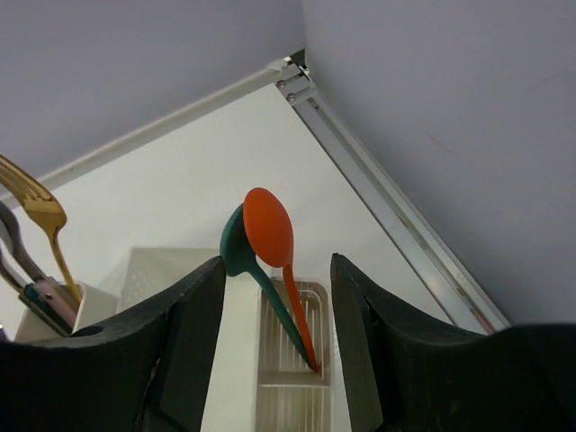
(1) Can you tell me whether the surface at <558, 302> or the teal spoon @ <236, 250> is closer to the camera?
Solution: In the depth comparison of the surface at <558, 302> and the teal spoon @ <236, 250>, the closer one is the teal spoon @ <236, 250>.
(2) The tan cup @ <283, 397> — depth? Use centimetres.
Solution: From where the picture was taken, the tan cup @ <283, 397> is about 20.4 cm away.
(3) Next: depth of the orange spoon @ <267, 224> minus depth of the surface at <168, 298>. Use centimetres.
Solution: The offset in depth of the orange spoon @ <267, 224> relative to the surface at <168, 298> is 7.2 cm.
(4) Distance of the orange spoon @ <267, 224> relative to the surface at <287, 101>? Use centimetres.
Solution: A straight line from the surface at <287, 101> to the orange spoon @ <267, 224> would be 34.3 cm long.
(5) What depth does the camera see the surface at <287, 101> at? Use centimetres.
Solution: The camera sees the surface at <287, 101> at a depth of 47.4 cm.
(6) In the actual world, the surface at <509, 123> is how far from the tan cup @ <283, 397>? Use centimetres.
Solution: The surface at <509, 123> and the tan cup @ <283, 397> are 24.1 cm apart.
